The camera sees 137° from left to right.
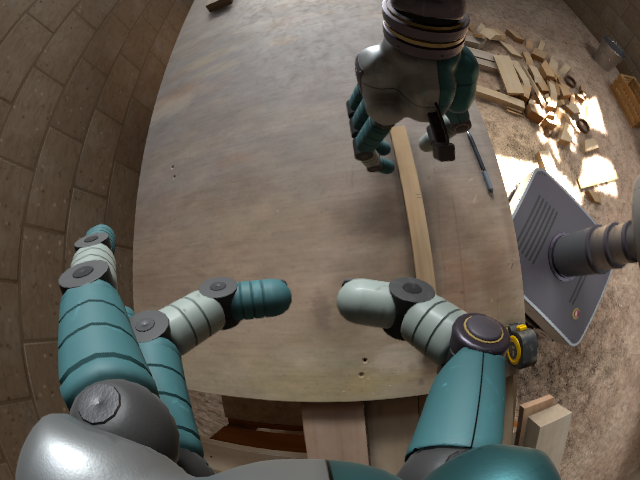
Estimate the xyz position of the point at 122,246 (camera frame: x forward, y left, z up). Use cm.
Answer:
(114.0, 103.5, -3.4)

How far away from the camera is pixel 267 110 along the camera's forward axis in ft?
1.82

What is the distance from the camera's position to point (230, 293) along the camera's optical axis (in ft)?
0.50

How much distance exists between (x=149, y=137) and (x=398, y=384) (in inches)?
34.19

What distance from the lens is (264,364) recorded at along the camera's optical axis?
0.46 m

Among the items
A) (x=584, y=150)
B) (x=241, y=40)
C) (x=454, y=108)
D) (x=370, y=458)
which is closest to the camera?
(x=454, y=108)

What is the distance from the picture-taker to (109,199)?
3.492ft

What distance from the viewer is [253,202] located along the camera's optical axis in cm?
52.0

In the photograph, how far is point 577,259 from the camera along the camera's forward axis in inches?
24.43

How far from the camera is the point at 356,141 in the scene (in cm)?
35.8

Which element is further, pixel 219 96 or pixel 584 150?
pixel 584 150

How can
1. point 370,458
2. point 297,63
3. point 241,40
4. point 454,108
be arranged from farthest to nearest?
point 241,40
point 297,63
point 370,458
point 454,108

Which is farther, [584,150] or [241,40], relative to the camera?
[584,150]

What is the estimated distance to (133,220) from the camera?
1234mm

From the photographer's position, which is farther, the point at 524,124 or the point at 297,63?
the point at 524,124

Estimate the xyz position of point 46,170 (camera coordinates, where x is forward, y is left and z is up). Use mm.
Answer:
(679, 1155, 293)

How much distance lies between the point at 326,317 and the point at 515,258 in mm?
368

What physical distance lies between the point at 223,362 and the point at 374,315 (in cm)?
44.1

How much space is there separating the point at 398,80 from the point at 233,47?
2.178 feet

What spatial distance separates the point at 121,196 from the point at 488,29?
8.285 feet

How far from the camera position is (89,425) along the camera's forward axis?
3.1 centimetres

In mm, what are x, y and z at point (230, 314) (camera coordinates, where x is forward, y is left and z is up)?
(157, 56, -46)

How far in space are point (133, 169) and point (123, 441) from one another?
5.418ft
